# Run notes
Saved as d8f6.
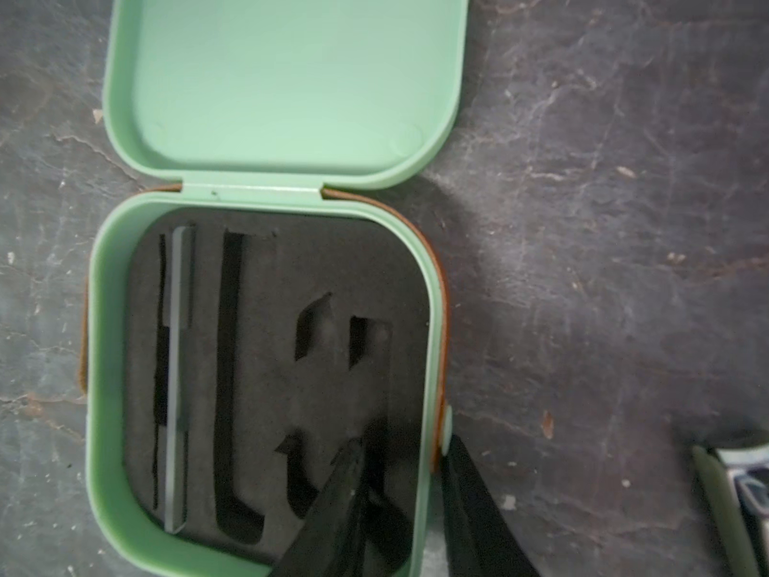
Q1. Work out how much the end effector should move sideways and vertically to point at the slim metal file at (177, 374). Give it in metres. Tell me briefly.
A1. Translate 0.071 meters left and 0.020 meters up.

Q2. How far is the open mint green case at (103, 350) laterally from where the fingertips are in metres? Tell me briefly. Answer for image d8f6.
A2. About 0.095 meters left.

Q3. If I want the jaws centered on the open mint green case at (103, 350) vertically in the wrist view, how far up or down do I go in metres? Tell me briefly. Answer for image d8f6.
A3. The open mint green case at (103, 350) is 0.025 meters up.

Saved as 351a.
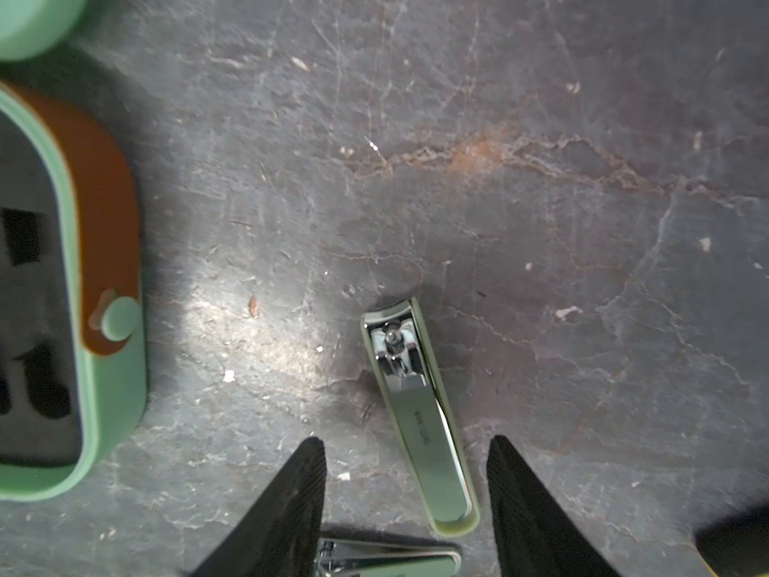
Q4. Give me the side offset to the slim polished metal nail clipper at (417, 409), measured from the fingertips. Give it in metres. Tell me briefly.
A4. 0.003 meters right.

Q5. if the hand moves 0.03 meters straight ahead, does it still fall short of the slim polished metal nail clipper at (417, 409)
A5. No.

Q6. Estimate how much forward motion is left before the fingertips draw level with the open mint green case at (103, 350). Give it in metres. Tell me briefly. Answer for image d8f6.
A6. Something like 0.018 meters.

